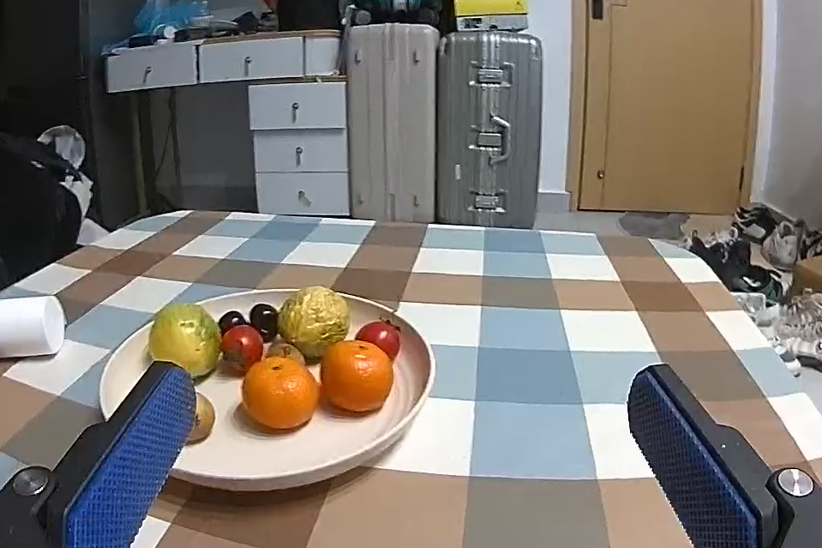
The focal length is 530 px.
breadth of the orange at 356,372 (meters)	0.039
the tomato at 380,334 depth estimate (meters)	0.320
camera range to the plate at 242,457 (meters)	0.241
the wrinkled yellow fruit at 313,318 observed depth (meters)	0.318
